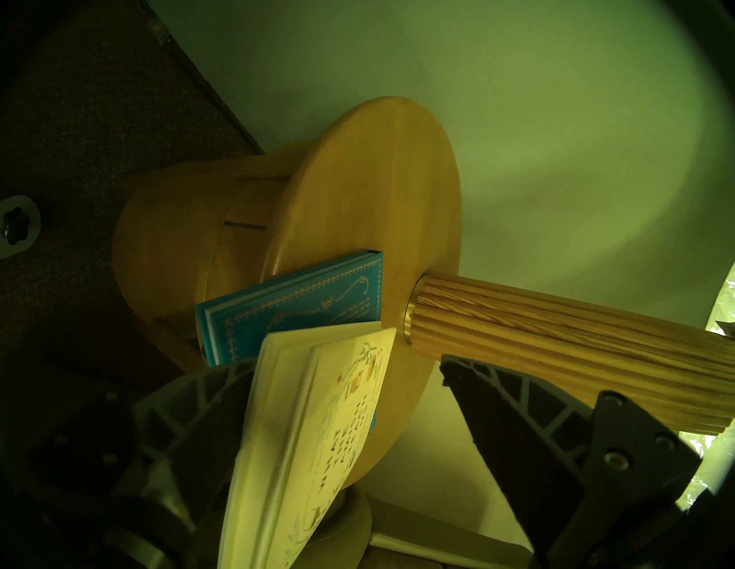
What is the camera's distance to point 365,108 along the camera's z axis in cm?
21.5

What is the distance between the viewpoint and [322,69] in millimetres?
484

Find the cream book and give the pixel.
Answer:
(318, 437)

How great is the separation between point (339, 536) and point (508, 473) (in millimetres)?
486

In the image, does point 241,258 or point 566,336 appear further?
point 566,336

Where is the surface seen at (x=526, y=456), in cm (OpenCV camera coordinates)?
(4.3, 4.6, 6.7)

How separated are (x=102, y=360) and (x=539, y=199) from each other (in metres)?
1.054

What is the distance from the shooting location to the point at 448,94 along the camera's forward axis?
436 mm

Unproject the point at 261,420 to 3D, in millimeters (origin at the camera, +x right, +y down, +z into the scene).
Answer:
(-38, 51, 98)

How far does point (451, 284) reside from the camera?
0.357 meters

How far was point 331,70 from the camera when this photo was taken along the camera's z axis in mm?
479

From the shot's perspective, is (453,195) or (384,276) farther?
(453,195)

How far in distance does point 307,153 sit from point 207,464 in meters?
0.182

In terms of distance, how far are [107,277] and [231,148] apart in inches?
18.26

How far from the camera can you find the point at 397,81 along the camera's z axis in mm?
452

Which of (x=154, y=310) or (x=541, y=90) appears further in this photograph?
(x=154, y=310)

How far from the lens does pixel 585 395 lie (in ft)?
0.839

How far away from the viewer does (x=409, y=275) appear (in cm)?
35.5
